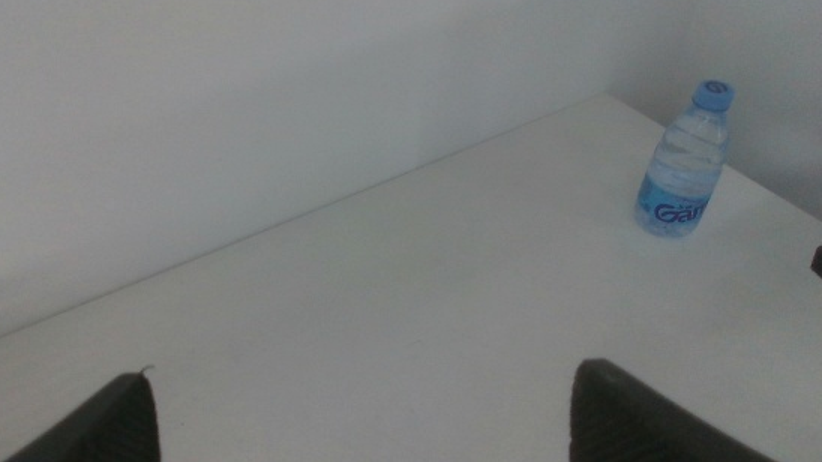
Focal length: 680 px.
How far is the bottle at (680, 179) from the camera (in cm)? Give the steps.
True size ~ 15.9 cm
Opposite edges: (659, 234), (718, 82)
Size in pixels = sqrt((718 - 659)**2 + (234 - 82)**2) = 163 px
Distance = focal length * true size / size in pixels = 680 * 15.9 / 163 = 66.3 cm
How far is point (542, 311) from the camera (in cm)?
63.9
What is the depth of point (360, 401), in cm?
57.6
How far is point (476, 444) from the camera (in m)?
0.545
